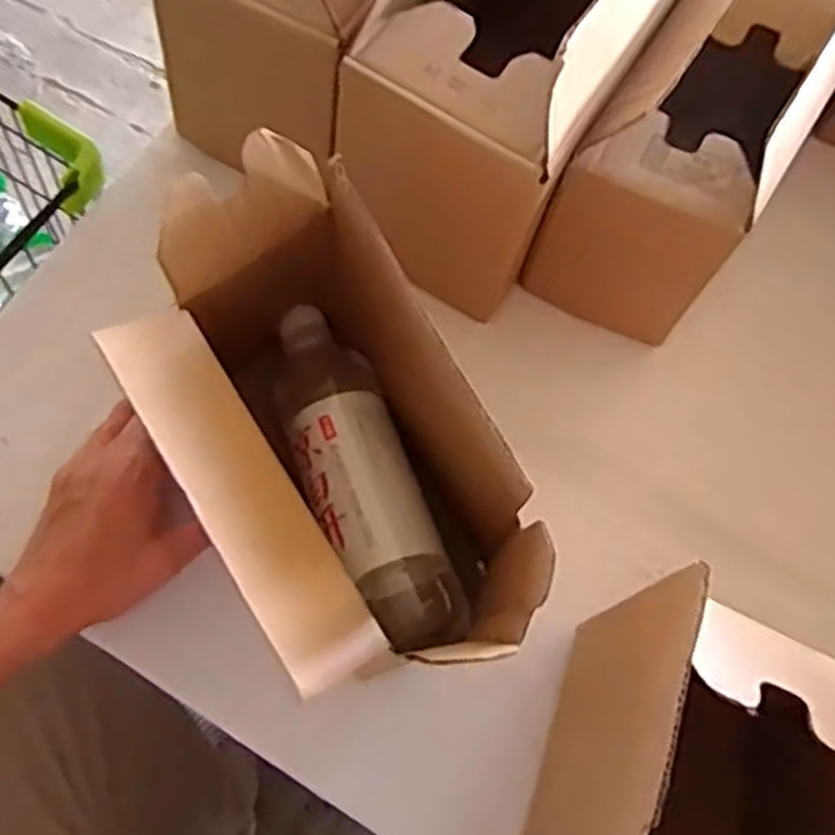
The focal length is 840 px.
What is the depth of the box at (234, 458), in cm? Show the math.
Edges: (176, 180), (465, 664)
True size ≈ 29.2 cm
Size in pixels = sqrt((465 - 176)^2 + (664 - 180)^2) = 564 px
Depth = focal length * true size / size in pixels = 840 * 29.2 / 564 = 43.5 cm
